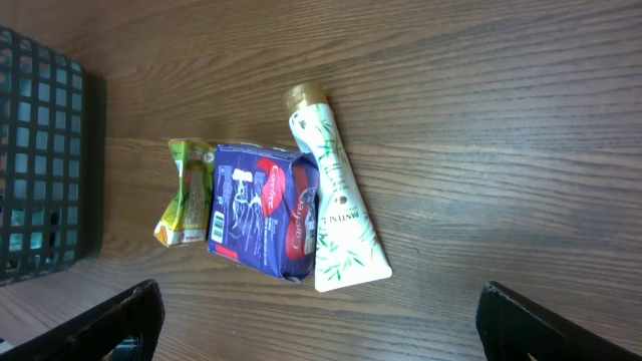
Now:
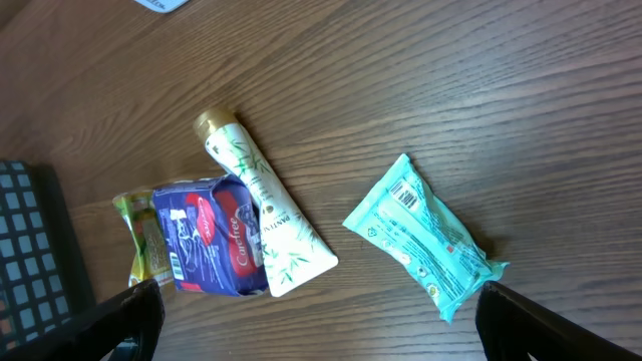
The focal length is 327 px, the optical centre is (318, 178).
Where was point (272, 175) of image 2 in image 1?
[348, 168]
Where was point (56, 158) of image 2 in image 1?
[111, 84]
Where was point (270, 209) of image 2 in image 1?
[343, 199]
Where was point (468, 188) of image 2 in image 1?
[559, 243]
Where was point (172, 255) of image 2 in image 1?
[217, 214]
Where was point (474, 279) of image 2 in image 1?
hidden
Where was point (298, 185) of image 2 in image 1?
[370, 186]
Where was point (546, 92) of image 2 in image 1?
out of view
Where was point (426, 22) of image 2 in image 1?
[565, 67]
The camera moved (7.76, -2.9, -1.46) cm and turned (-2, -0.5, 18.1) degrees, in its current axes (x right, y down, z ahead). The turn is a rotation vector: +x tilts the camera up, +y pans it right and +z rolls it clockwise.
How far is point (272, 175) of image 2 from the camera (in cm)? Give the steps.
In image 1: (348, 168)
Lens distortion: small
With the camera's turn undone = (348, 168) rotated by (2, 0.5, -18.1) degrees = (345, 147)
Parallax in x = 345 − 272 = 73 px
Pixels from centre = 345 − 318 = 27 px
Depth = (focal length × move right − pixels from centre × move ahead) ÷ parallax = (327 × 7.76 − 27 × (-1.46)) ÷ 73 = (2537.52 − (-39.42)) ÷ 73 = 2576.94 ÷ 73 = 35.3 cm
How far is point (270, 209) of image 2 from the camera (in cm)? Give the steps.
In image 1: (343, 199)
Lens distortion: small
With the camera's turn undone = (343, 199) rotated by (2, 0.5, -18.1) degrees = (349, 179)
Parallax in x = 349 − 270 = 79 px
Pixels from centre = 349 − 318 = 31 px
Depth = (focal length × move right − pixels from centre × move ahead) ÷ parallax = (327 × 7.76 − 31 × (-1.46)) ÷ 79 = (2537.52 − (-45.26)) ÷ 79 = 2582.78 ÷ 79 = 32.7 cm
